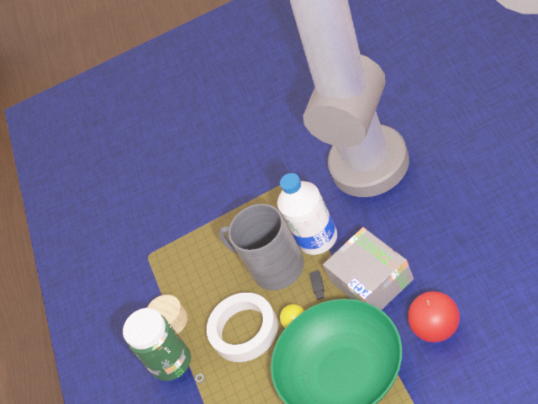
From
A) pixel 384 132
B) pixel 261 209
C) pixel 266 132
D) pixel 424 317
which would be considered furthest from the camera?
pixel 266 132

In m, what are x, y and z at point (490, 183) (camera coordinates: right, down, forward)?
(0.347, -0.028, 1.650)

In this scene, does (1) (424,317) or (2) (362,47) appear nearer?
(1) (424,317)

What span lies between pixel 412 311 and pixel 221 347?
0.302 meters

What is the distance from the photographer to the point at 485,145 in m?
1.699

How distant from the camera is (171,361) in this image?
1581 millimetres

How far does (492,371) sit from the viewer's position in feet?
4.797

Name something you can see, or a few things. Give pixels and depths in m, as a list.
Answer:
- USB stick (317,284): 1.630 m

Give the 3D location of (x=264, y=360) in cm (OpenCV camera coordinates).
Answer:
(-0.7, 23.9, 158.8)

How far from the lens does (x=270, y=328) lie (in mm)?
1590

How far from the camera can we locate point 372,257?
61.80 inches

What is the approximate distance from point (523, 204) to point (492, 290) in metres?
0.158

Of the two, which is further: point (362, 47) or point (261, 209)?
point (362, 47)

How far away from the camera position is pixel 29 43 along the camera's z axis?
3675 mm

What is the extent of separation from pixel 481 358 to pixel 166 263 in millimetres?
559

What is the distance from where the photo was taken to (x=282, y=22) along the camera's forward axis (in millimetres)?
2027

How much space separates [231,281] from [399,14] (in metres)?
0.610

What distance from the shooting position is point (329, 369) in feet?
5.050
